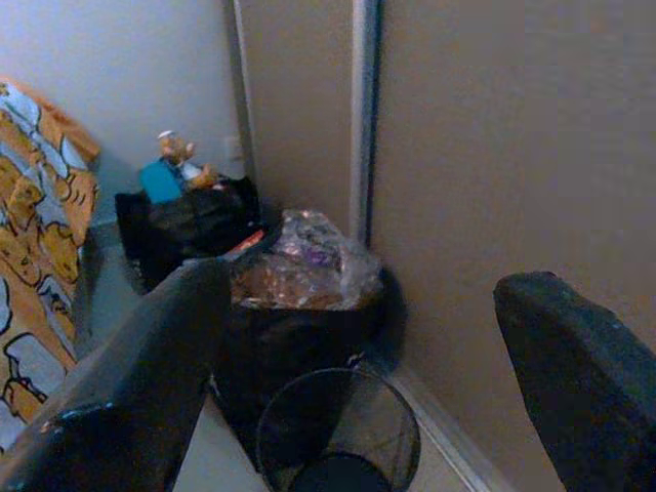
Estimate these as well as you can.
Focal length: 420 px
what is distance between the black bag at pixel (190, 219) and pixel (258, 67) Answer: Roughly 45.7 cm in a straight line.
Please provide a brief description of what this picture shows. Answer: The picture shows the corner of a room, seen between two dark gripper fingers, with black bags, crumpled clear plastic, a small figure, a dark mesh bin and a patterned fabric beside brown panels.
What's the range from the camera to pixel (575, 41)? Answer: The depth is 42.7 cm.
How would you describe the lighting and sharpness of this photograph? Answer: The photograph is dimly lit and somewhat blurry and grainy.
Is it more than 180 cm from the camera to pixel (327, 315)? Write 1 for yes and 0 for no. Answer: 0
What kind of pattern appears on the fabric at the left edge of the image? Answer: Cartoon-like figures with dark outlines
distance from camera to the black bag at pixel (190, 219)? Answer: About 108.3 cm from the camera.
